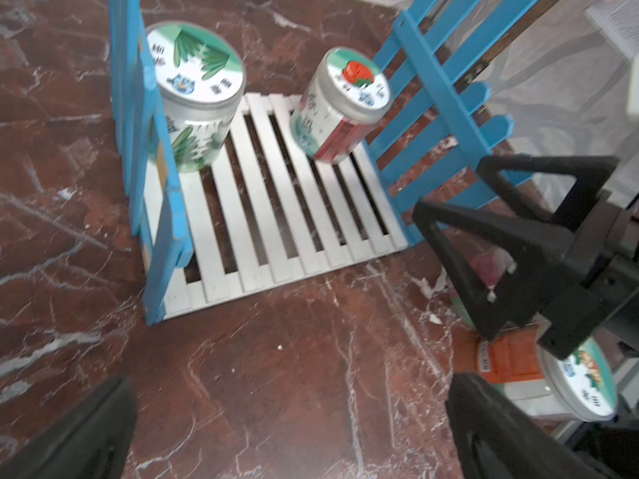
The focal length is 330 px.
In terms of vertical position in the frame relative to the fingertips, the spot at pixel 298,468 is further down.
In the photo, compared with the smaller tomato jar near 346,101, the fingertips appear lower.
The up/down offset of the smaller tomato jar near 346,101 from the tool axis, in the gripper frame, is 30mm up.
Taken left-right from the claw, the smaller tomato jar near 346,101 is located 54mm right.
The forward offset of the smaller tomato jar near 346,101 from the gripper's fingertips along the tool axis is 260mm.
